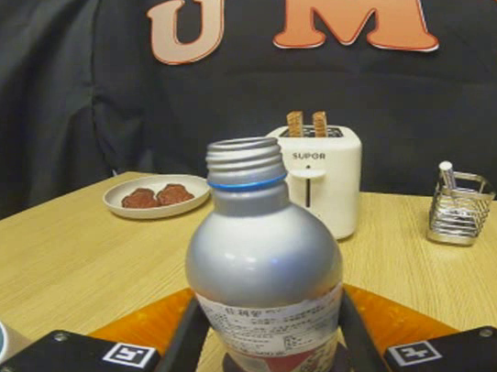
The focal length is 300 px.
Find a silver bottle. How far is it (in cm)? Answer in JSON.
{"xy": [265, 262], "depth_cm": 9.6}
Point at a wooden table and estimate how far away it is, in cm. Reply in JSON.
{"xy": [55, 267], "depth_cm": 33.9}
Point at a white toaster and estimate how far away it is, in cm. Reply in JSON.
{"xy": [324, 180], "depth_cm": 40.4}
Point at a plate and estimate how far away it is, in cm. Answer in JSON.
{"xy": [156, 197], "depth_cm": 56.9}
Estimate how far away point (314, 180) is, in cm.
40.4
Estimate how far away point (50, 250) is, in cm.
37.9
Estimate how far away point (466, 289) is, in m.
0.274
